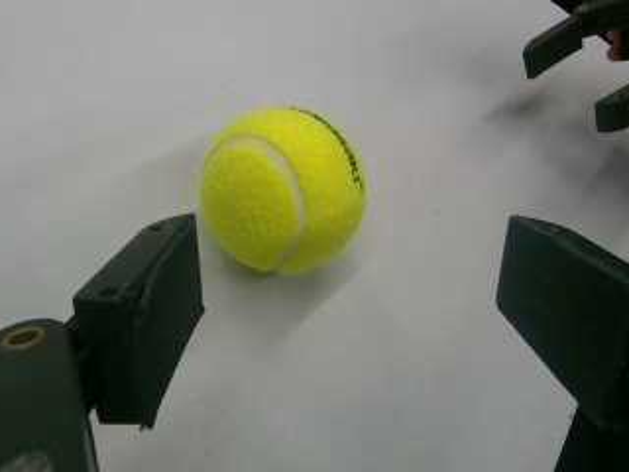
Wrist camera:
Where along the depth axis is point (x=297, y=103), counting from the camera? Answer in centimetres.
about 25.4 cm
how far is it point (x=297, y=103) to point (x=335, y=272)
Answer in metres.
about 0.110 m
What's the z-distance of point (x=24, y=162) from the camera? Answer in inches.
about 7.1 in
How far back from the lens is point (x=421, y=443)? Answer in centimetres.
about 17.8 cm
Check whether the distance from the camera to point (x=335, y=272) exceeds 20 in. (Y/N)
N
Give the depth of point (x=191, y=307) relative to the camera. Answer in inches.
about 3.7 in
